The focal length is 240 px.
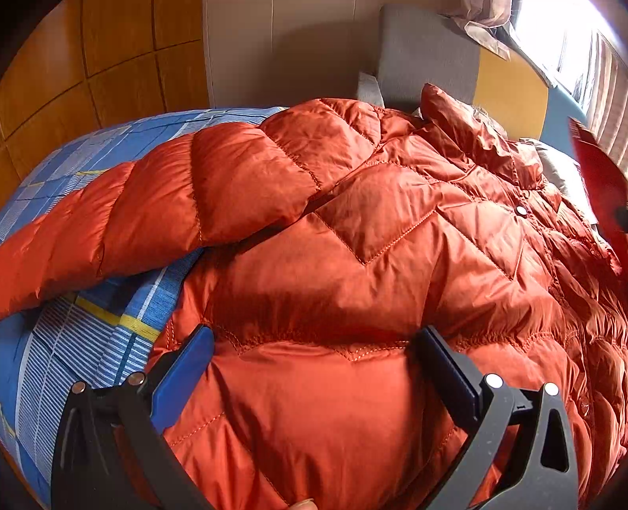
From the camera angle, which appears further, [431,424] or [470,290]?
[470,290]

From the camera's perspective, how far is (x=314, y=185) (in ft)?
0.47

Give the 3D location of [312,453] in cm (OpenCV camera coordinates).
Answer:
(-0.1, 6.8, 6.3)

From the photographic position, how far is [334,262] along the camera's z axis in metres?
0.12

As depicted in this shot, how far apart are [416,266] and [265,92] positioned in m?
1.34

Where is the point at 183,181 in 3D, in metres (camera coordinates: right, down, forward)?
(-0.080, -0.046, 0.130)

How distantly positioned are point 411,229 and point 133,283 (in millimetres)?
166

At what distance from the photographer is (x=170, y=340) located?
3.58 inches

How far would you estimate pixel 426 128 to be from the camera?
0.23 m

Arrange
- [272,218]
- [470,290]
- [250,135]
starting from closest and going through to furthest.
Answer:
[470,290] → [272,218] → [250,135]

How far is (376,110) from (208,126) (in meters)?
0.20

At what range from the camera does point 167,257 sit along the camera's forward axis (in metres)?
0.11

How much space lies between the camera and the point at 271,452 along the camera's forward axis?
6.4cm

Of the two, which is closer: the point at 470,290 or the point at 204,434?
the point at 204,434

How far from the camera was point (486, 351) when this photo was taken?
86 millimetres

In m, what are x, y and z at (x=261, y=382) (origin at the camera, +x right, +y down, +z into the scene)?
(-0.020, 0.048, 0.082)

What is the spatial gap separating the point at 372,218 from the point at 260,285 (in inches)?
2.83

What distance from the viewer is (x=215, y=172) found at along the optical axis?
13.4 centimetres

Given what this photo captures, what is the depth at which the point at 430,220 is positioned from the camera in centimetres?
13.7

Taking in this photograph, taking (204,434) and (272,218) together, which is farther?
(272,218)

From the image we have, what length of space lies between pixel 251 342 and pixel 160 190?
104 mm

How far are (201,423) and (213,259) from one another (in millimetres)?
81

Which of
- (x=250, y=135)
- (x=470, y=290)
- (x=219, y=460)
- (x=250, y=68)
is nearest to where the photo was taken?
(x=219, y=460)
